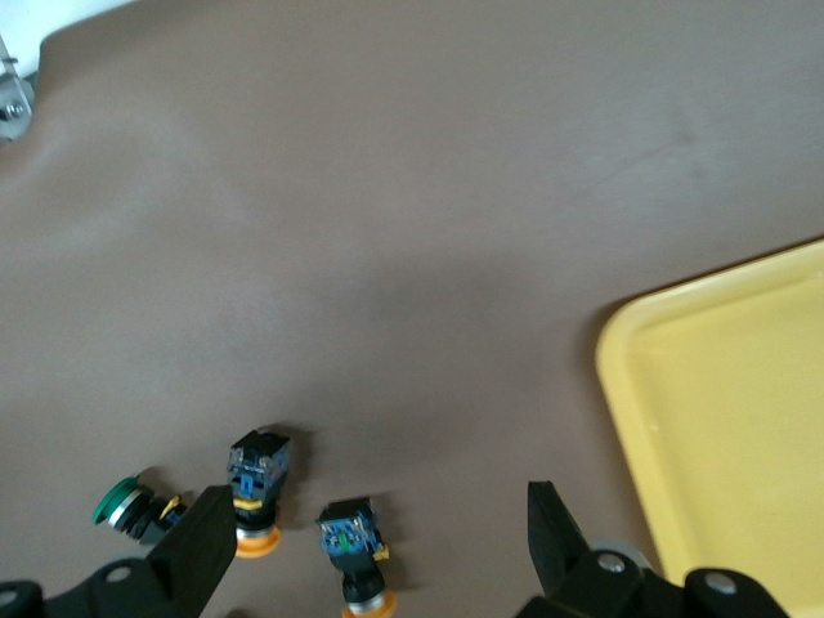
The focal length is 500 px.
up/down in my cam frame to face the green-capped button at (128, 505)
Down
what's the side-to-side gap from the fingers to the green-capped button at (128, 505)
A rough figure will do.
196 mm left
How much approach distance remains between the fingertips and the green-capped button at (128, 505)? A rough figure will do.
187 mm
